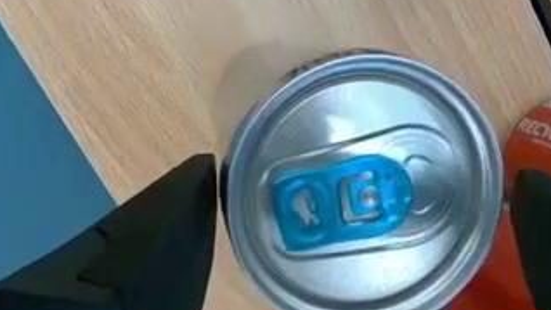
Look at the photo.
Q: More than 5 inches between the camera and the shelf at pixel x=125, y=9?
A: yes
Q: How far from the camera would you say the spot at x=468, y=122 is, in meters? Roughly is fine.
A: ~0.10 meters
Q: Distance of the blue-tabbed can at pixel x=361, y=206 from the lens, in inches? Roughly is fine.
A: ~4 inches
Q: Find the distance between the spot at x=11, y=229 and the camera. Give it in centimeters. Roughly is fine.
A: ~27 centimeters
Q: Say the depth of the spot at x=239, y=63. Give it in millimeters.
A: ~222 millimeters
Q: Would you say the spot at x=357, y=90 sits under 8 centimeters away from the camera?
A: no
